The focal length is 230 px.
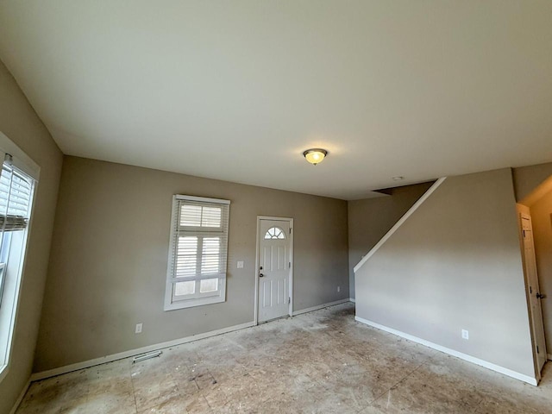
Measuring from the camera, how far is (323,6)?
1003 millimetres

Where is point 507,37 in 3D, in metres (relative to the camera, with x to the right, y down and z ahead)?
(1.16, -0.85, 1.14)

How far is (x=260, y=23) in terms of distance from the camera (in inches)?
43.0

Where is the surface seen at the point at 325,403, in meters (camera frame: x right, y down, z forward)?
(0.51, 2.02, 2.34)

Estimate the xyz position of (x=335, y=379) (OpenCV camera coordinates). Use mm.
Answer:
(723, 2075, 2734)

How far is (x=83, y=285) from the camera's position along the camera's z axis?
2.95 m

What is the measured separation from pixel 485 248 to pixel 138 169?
205 inches

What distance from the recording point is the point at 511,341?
2.89 metres

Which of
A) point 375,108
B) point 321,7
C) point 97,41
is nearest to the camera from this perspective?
point 321,7

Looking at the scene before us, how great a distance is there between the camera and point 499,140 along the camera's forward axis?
2.30 m

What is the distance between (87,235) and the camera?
3.03 meters

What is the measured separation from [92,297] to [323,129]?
3556mm

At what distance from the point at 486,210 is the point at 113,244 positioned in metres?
5.32

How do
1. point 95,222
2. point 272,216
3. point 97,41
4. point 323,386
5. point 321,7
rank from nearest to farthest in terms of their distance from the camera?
point 321,7
point 97,41
point 323,386
point 95,222
point 272,216

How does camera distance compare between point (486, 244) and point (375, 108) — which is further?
point (486, 244)

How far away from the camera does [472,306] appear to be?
3.25 meters

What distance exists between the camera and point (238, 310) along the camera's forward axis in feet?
13.6

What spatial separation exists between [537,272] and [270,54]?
4786 mm

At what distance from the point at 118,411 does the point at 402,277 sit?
4.29 metres

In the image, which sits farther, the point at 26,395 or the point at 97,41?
the point at 26,395

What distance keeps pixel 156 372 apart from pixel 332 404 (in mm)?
2125

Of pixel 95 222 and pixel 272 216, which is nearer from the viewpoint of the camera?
pixel 95 222

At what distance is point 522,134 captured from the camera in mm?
2156
